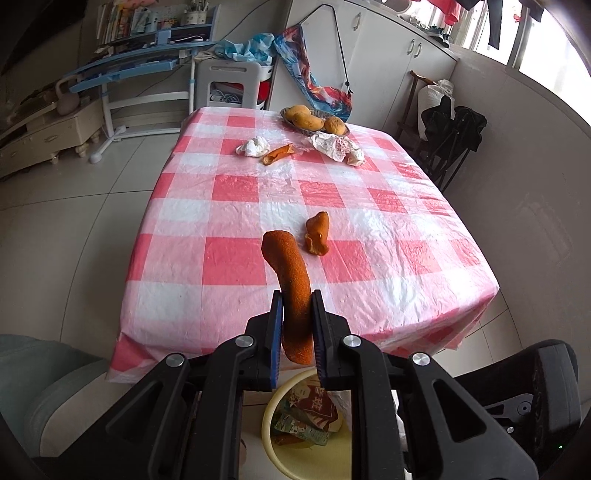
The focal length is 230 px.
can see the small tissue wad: True.
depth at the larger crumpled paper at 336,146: 35cm.
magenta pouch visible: False.
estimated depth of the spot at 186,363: 6cm.
